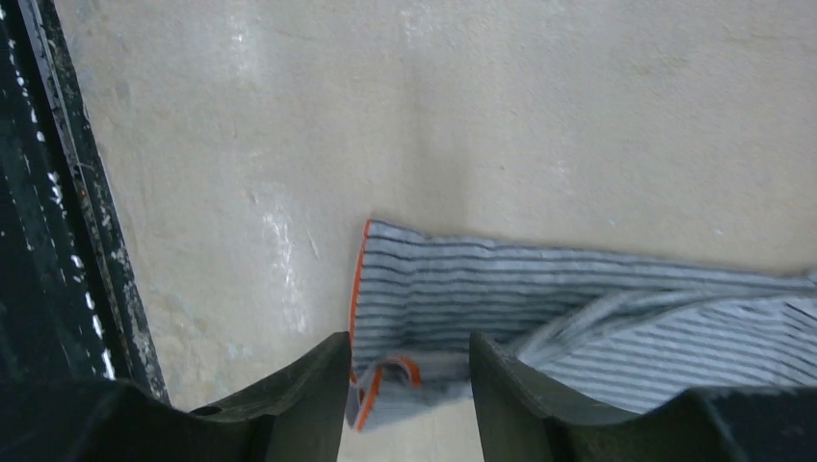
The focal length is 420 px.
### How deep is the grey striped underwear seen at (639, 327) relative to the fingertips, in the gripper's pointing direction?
Still 3.6cm.

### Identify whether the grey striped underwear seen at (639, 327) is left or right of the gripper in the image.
The grey striped underwear seen at (639, 327)? right.

